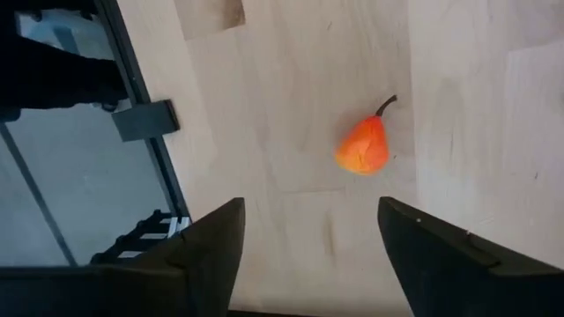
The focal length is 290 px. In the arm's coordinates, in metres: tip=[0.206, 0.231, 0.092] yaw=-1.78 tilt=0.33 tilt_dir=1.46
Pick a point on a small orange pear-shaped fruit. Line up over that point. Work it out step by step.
Small orange pear-shaped fruit: at (361, 154)
Where the gripper would land: (340, 148)
Offset right in the image ≈ 0.014 m
Offset up in the image ≈ -0.001 m
Image right, in the arm's axes = (cos(yaw), sin(yaw)) = (cos(-1.78), sin(-1.78)) = (-0.208, -0.978)
Image up, in the arm's axes = (-sin(yaw), cos(yaw)) = (0.978, -0.208)
Move = offset right · image right + offset up · image up = 0.014 · (-0.208, -0.978) + (-0.001) · (0.978, -0.208) = (-0.004, -0.013) m
Goal = tip + move = (0.206, 0.231) + (-0.004, -0.013) = (0.202, 0.218) m
Distance to move = √((-0.004)² + (-0.013)²) = 0.014 m
Already lined up (within 0.02 m)? 0.014 < 0.02, so yes
